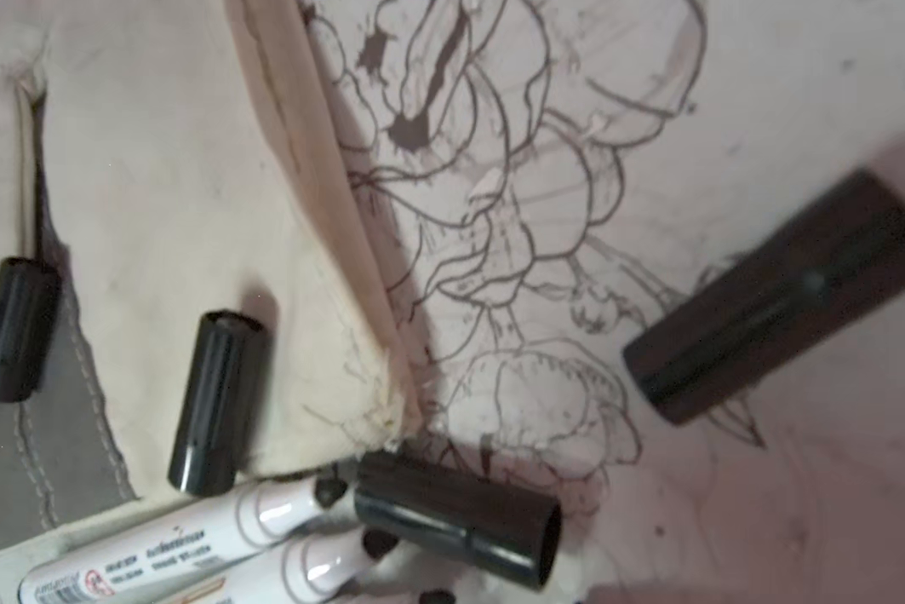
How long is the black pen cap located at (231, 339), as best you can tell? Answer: 3.6 cm, roughly.
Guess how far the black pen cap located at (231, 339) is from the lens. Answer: Close to 11.4 cm.
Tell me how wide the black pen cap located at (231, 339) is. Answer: 1.4 cm, roughly.
